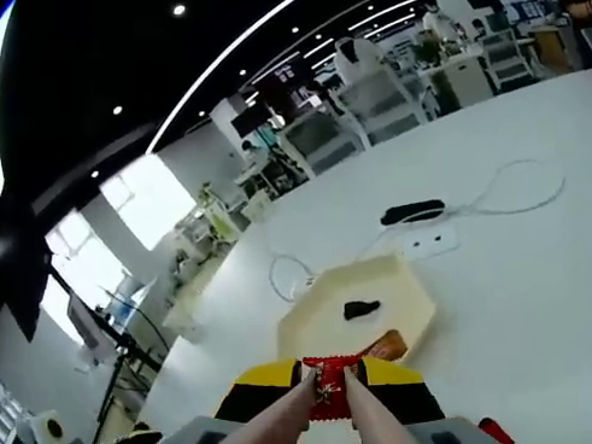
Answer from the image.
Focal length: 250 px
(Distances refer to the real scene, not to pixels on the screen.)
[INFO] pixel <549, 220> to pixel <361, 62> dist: 201 centimetres
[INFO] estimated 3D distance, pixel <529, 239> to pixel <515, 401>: 19 centimetres
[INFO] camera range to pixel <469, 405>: 13 centimetres
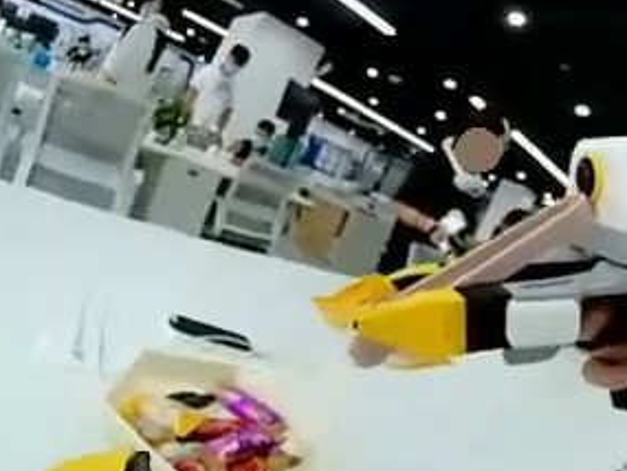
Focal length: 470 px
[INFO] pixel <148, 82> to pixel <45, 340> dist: 182 centimetres
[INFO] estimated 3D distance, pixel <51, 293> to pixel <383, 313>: 50 centimetres
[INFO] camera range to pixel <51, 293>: 53 centimetres
